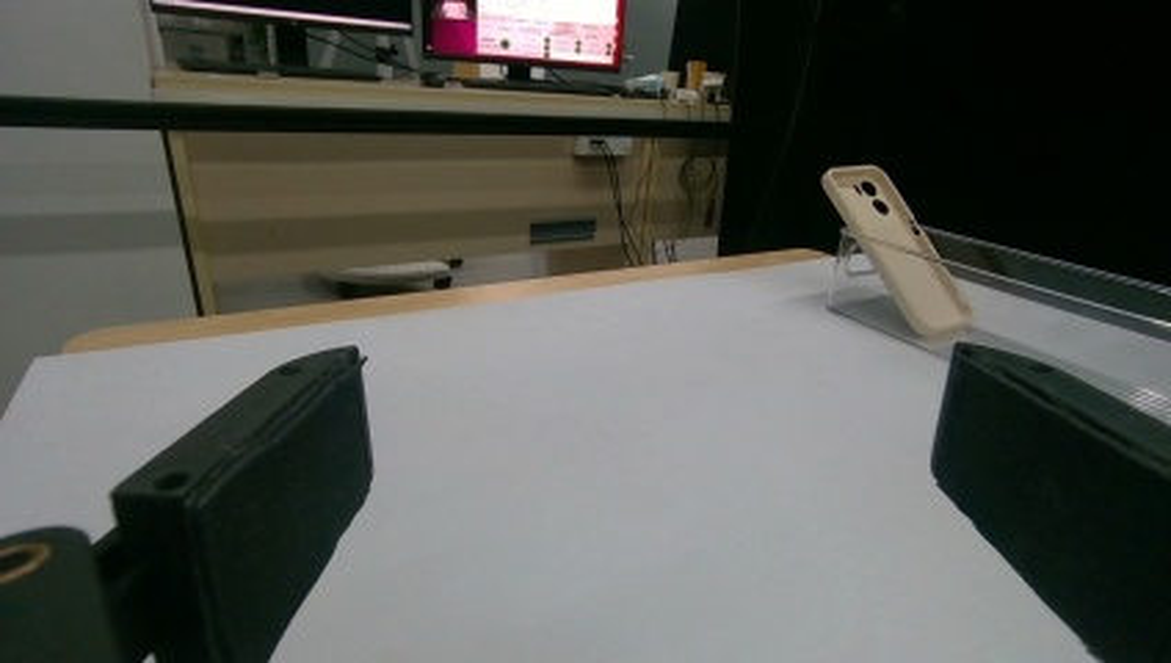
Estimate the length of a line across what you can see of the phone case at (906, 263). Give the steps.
Real size ≈ 17.2 cm
Opposite edges: (845, 166), (950, 332)
Size in pixels = sqrt((950 - 845)^2 + (332 - 166)^2) = 196 px
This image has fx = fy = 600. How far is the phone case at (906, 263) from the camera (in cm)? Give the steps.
Distance from the camera = focal length * real size / size in pixels = 600 * 17.2 / 196 = 52.7 cm
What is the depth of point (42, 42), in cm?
101.1
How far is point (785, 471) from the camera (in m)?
0.31
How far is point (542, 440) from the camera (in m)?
0.32
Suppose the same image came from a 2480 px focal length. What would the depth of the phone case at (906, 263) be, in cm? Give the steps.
Distance from the camera = focal length * real size / size in pixels = 2480 * 17.2 / 196 = 217.6 cm
